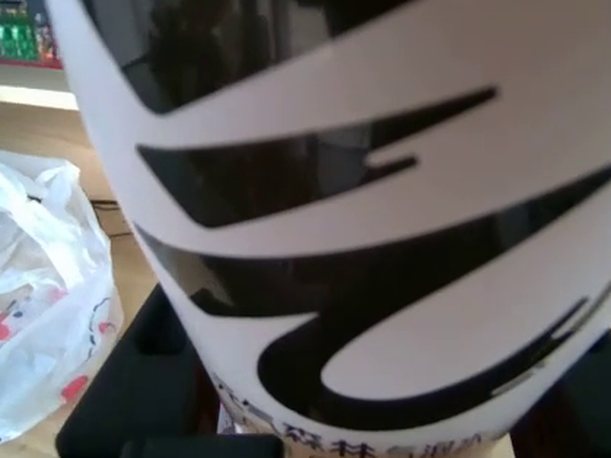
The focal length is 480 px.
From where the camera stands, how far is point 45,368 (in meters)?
0.331

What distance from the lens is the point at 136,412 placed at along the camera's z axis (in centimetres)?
7.3

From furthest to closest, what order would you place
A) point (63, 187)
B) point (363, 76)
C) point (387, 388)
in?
point (63, 187), point (387, 388), point (363, 76)

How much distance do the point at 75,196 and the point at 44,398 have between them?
193 millimetres

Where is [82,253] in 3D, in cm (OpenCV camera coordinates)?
(-19.0, 2.1, 40.9)

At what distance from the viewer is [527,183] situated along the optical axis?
0.043 m

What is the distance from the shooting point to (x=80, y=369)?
0.354m

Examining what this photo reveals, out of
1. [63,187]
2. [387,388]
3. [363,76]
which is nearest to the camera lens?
[363,76]

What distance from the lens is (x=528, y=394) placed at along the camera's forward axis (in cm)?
6.8

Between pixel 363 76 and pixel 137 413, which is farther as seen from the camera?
pixel 137 413

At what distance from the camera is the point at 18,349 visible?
1.090ft

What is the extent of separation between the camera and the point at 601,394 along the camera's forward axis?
74 millimetres

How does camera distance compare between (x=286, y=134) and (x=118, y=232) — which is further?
(x=118, y=232)

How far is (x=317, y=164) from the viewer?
0.139 feet

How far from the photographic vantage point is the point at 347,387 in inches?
2.41

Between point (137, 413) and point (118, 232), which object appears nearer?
point (137, 413)

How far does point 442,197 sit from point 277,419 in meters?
0.045

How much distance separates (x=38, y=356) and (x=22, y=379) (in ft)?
0.065

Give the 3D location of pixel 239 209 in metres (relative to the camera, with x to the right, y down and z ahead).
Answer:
(-0.007, -0.002, 0.048)

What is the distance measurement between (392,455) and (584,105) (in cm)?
5.5

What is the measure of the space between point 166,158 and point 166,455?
4.1cm

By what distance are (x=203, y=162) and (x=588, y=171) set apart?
0.036m

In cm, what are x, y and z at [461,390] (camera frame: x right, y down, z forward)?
(2.0, 2.1, 6.1)
